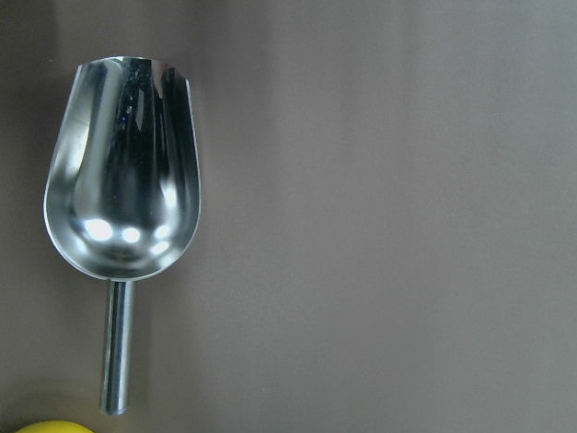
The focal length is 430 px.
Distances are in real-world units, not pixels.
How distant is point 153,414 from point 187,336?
0.251 feet

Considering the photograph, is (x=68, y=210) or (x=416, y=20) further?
(x=416, y=20)

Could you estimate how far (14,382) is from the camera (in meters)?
0.34

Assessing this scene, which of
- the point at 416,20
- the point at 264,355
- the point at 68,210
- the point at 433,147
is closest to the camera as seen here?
the point at 68,210

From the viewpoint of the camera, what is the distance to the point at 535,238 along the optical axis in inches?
13.87

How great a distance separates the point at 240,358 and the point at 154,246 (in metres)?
0.13

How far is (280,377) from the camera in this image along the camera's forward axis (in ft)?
1.18

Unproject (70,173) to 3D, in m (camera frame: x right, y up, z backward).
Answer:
(-0.140, 0.027, -0.273)

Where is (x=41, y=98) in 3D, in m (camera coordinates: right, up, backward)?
(-0.170, 0.081, -0.292)

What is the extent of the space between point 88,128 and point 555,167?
13.74 inches

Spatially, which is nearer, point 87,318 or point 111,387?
point 111,387

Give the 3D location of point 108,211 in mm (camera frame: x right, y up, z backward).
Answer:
(-118, 3, -279)

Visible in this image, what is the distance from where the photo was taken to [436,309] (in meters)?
0.36

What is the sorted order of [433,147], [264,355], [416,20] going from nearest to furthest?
[416,20], [433,147], [264,355]

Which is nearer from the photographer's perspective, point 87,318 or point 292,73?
point 292,73

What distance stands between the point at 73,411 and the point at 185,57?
0.29 m

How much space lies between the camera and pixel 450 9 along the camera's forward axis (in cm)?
30.4

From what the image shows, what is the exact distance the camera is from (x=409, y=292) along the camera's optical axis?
353mm

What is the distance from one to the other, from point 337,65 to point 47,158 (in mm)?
217

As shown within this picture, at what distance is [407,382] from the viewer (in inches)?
14.69

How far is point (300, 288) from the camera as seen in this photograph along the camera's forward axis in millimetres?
343

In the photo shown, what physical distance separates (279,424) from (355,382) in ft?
0.25

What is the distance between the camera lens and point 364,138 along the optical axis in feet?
1.05
